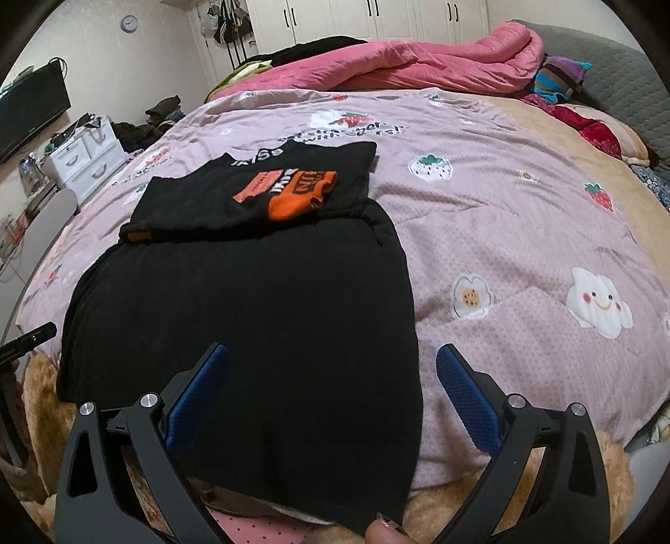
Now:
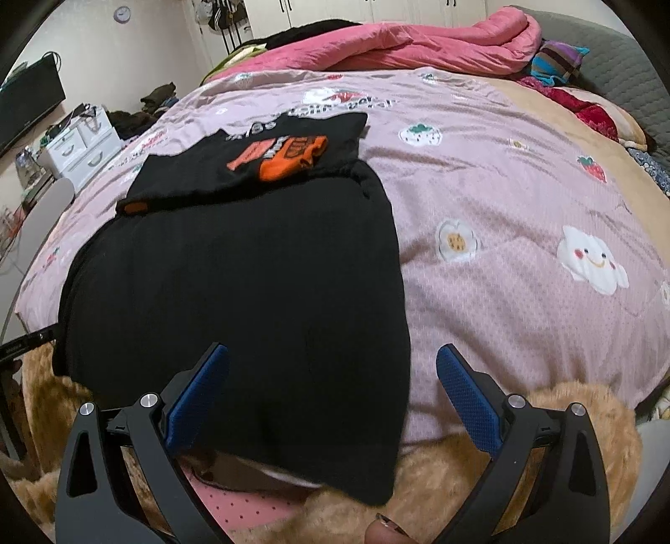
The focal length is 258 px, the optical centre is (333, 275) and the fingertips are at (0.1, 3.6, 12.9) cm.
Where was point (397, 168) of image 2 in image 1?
[409, 208]
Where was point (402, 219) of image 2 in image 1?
[417, 271]
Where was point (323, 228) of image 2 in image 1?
[336, 280]
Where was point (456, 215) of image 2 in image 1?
[471, 268]
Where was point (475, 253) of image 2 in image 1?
[488, 309]
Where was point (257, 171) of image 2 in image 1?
[266, 208]
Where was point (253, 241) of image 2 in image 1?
[264, 290]
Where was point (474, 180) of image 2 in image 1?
[486, 221]
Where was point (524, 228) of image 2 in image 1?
[535, 277]
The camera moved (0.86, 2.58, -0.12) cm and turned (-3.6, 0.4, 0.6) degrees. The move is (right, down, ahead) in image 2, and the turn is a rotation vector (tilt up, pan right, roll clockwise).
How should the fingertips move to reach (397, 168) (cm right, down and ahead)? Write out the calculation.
In image 1: (409, 208)
Lens distortion: too large to triangulate
Depth by eye: about 23.9 cm
Right of the camera: about 6.5 cm
Down from the camera: about -10.8 cm
From the fingertips = (right, down, depth) - fingertips = (6.5, -10.8, 23.9) - (0.1, 3.6, 12.9) = (6.4, -14.4, 11.0) cm
Between the fingers? no
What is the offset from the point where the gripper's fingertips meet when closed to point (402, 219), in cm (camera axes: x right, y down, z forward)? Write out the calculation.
In image 1: (417, 271)
Lens distortion: small
Without the rotation = (417, 271) rotated by (3.6, -0.4, -0.6) degrees = (415, 254)
Shift in y = 254 - 219 = 35 px
Pixels from centre = 254 - 275 = -21 px
Depth = (focal length * move down - pixels from centre * move ahead) / shift = (258 * 2.58 - (-21) * (-0.12)) / 35 = (665.64 - 2.52) / 35 = 663.12 / 35 = 18.9 cm
Right of the camera: about 5.3 cm
Down from the camera: about -4.2 cm
From the fingertips = (right, down, depth) - fingertips = (5.3, -4.2, 18.9) - (0.1, 3.6, 12.9) = (5.2, -7.8, 6.0) cm
Between the fingers? no
